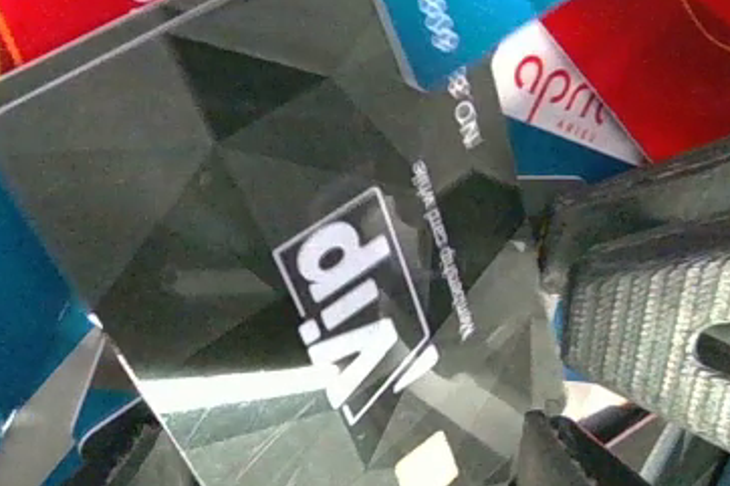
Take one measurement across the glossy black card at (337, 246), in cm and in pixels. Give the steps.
Physical size ≈ 5.3 cm
Edge pixels: (133, 377), (505, 139)
Size in pixels = sqrt((505 - 133)^2 + (377 - 139)^2) = 442 px
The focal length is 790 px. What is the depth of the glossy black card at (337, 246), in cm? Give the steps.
Distance = focal length * physical size / size in pixels = 790 * 5.3 / 442 = 9.5 cm
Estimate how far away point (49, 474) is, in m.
0.089
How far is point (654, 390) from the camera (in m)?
0.097
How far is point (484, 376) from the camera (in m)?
0.114
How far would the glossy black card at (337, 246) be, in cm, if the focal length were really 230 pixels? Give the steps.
Distance = focal length * physical size / size in pixels = 230 * 5.3 / 442 = 2.8 cm
